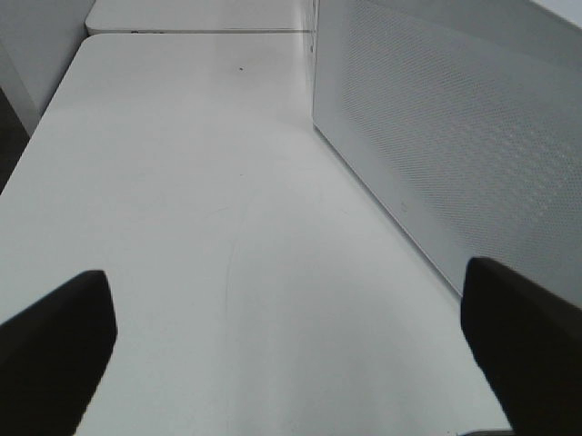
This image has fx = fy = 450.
Out of the spot at (245, 60) and the spot at (179, 120), the one further from the camera is the spot at (245, 60).
The depth at the spot at (132, 379) is 350 millimeters.
For the spot at (21, 288) versus the spot at (214, 155), the deeper object is the spot at (214, 155).
The Euclidean distance from the spot at (282, 292) to the spot at (179, 120) measures 276 millimeters.
